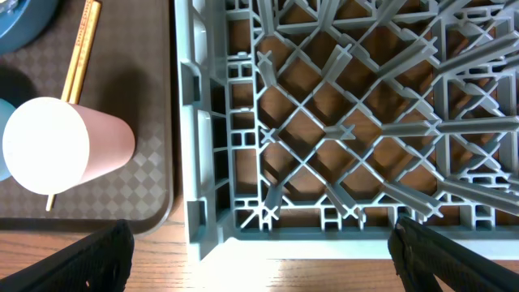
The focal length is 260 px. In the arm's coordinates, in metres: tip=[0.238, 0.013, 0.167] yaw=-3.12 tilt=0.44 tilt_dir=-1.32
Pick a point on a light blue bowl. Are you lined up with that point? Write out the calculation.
Light blue bowl: pixel (24, 21)
Going straight down, the gripper lands at: (277, 179)
Error right in the image ≈ -0.243 m
Error up in the image ≈ 0.154 m
Image right, in the arm's axes = (cos(yaw), sin(yaw)) = (cos(-3.12), sin(-3.12)) = (-1.000, -0.022)
Image up, in the arm's axes = (-sin(yaw), cos(yaw)) = (0.022, -1.000)
Move = error right * image right + error up * image up = -0.243 * (-1.000, -0.022) + 0.154 * (0.022, -1.000) = (0.246, -0.149) m
Target = tip + move = (0.238, 0.013) + (0.246, -0.149) = (0.484, -0.136) m
Distance to move = sqrt(0.246^2 + (-0.149)^2) = 0.288 m
Lined up (within 0.02 m)? 0.288 >= 0.02, so no
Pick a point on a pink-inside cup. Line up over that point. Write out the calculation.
Pink-inside cup: pixel (69, 143)
Going straight down, the gripper lands at: (277, 179)
Error right in the image ≈ -0.157 m
Error up in the image ≈ 0.036 m
Image right, in the arm's axes = (cos(yaw), sin(yaw)) = (cos(-3.12), sin(-3.12)) = (-1.000, -0.022)
Image up, in the arm's axes = (-sin(yaw), cos(yaw)) = (0.022, -1.000)
Move = error right * image right + error up * image up = -0.157 * (-1.000, -0.022) + 0.036 * (0.022, -1.000) = (0.158, -0.033) m
Target = tip + move = (0.238, 0.013) + (0.158, -0.033) = (0.396, -0.020) m
Distance to move = sqrt(0.158^2 + (-0.033)^2) = 0.161 m
Already lined up (within 0.02 m)? 0.161 >= 0.02, so no
